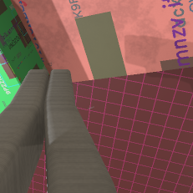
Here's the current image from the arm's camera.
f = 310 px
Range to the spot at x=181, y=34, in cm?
20.7 centimeters.
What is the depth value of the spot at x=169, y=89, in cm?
23.7 centimeters.
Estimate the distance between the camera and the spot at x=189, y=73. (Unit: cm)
22.6 centimeters.
